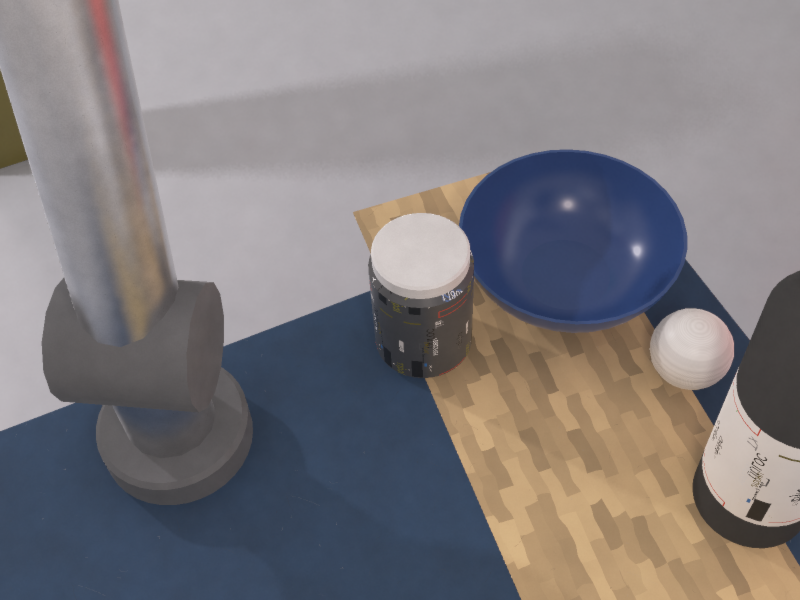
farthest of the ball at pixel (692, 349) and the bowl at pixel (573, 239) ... The bowl.
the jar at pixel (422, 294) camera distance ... 79 cm.
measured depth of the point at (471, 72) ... 210 cm.
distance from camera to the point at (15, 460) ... 86 cm.
